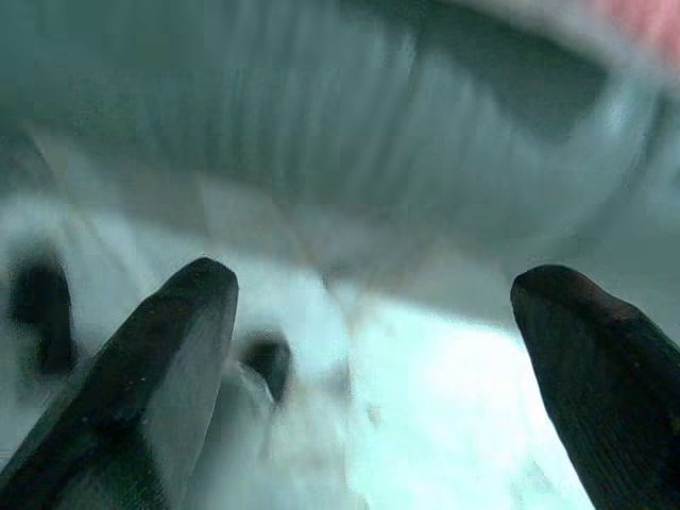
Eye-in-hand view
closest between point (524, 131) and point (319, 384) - Point (524, 131)
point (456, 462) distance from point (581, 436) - 66.1 cm
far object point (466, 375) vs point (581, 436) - Point (466, 375)
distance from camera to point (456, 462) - 65.4 cm
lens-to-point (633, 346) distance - 6.6 cm
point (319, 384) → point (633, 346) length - 61.0 cm
